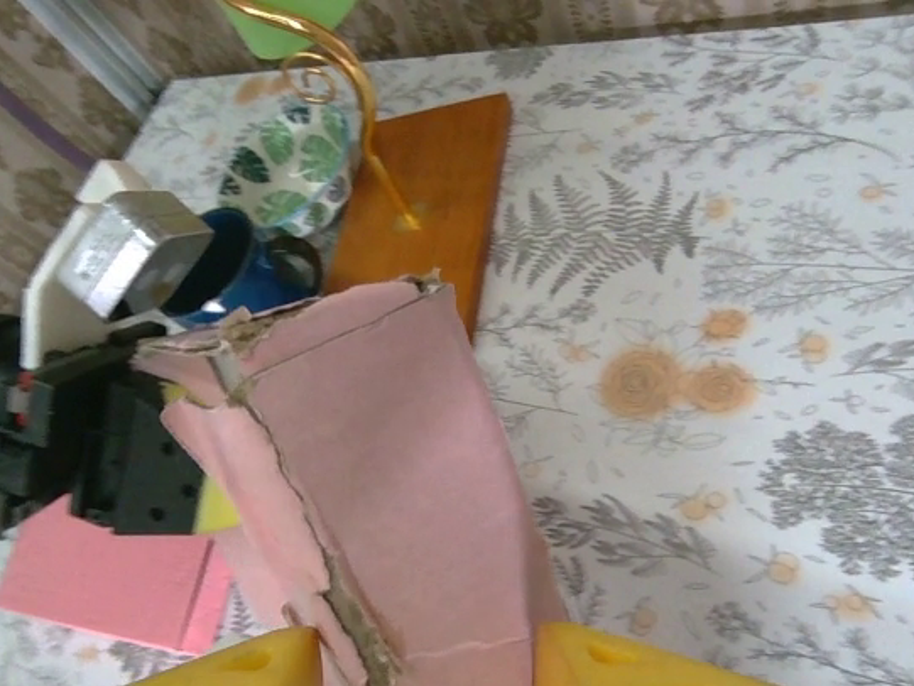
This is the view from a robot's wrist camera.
Relative to the gripper, is the pink paper box at (342, 418) on the left side? Answer: Yes.
Given the location of the blue cup at (252, 271), what camera-frame translation (left/right, up/down, forward/back) would bring the pink paper box at (342, 418) to it? In centimetres, please. Answer: Left 10.1 centimeters, then up 9.0 centimeters, then forward 34.9 centimeters.
